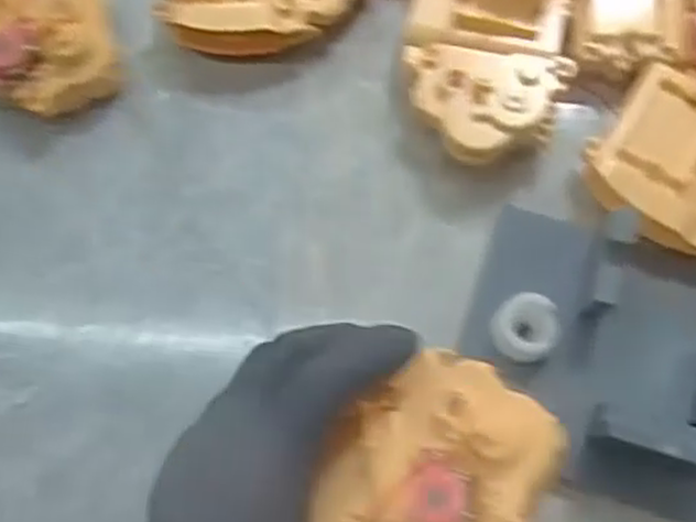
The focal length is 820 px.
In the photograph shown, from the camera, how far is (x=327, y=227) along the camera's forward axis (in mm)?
383

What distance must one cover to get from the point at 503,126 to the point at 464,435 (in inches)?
5.79

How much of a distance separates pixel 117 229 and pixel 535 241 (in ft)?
0.64

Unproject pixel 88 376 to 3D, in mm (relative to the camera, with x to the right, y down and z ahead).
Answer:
(-117, 52, 373)

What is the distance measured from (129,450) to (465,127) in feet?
0.67

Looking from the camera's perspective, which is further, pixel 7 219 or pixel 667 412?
pixel 7 219

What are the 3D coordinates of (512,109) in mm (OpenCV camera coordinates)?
(71, -65, 350)

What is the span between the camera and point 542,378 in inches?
13.70

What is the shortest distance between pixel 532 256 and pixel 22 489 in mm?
247

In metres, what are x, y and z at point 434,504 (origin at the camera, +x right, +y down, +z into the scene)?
(0.027, 0.077, 0.256)

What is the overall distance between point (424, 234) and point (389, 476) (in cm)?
13.6

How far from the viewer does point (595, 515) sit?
13.43 inches

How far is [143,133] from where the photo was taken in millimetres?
403

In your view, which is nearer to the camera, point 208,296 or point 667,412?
point 667,412

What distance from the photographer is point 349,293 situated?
37.7 centimetres

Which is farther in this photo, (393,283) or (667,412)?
(393,283)

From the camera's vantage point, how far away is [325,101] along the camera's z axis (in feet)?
1.30

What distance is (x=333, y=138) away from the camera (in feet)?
1.28

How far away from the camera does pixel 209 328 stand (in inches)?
14.78

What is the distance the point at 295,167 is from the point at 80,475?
168 millimetres

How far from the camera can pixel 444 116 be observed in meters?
0.36
